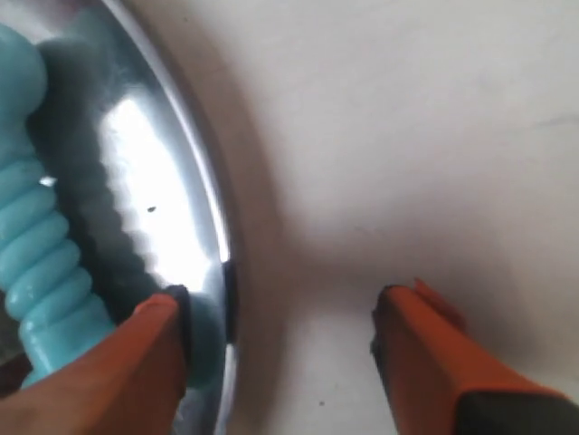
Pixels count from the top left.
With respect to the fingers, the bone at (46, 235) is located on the left.
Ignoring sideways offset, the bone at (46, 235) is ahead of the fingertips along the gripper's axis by 3 cm.
